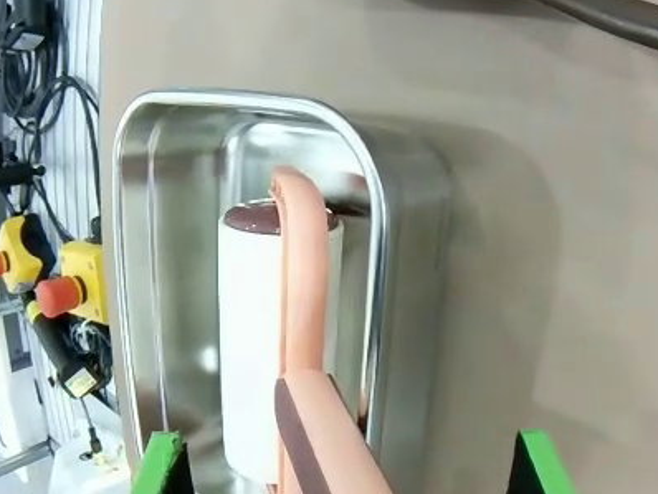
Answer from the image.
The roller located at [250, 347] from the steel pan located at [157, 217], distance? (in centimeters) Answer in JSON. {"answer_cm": 7.3}
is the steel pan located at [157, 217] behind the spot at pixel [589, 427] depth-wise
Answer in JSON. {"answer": true}
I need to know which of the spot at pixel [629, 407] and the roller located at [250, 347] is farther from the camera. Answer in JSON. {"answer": "roller located at [250, 347]"}
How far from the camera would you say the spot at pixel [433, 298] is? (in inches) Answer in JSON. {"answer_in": 7.6}
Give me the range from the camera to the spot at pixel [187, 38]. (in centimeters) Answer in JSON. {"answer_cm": 27.3}
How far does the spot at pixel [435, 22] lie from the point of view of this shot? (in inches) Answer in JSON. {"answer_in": 7.4}
